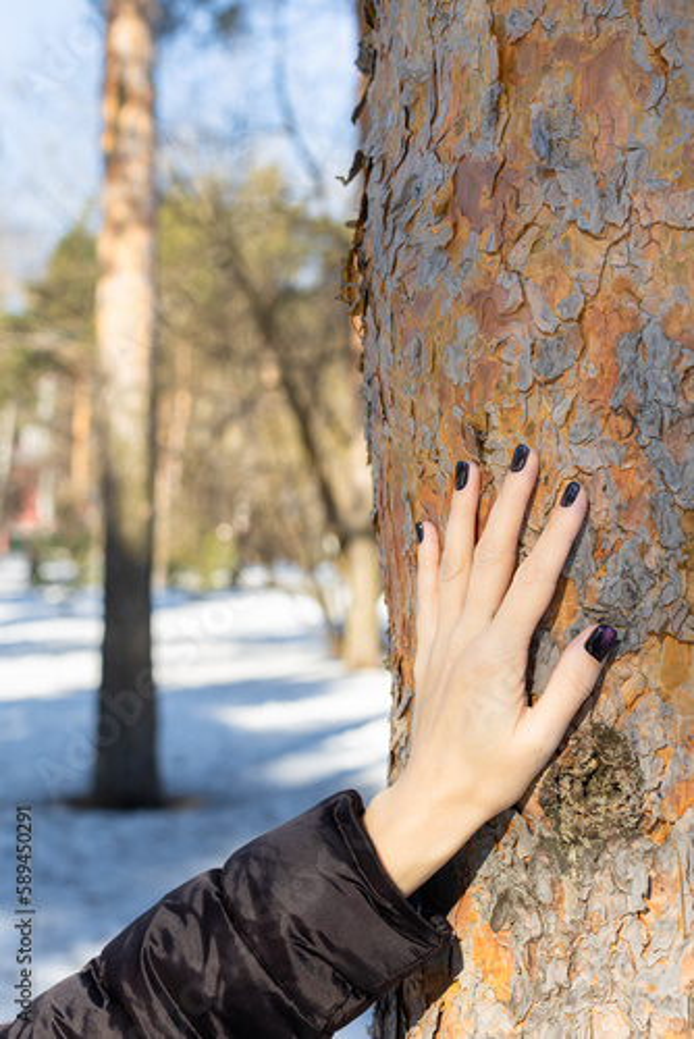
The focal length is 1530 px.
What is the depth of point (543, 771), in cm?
61.8
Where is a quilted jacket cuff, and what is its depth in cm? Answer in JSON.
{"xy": [327, 913], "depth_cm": 60.6}
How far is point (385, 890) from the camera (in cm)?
60.6
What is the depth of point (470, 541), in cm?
63.1
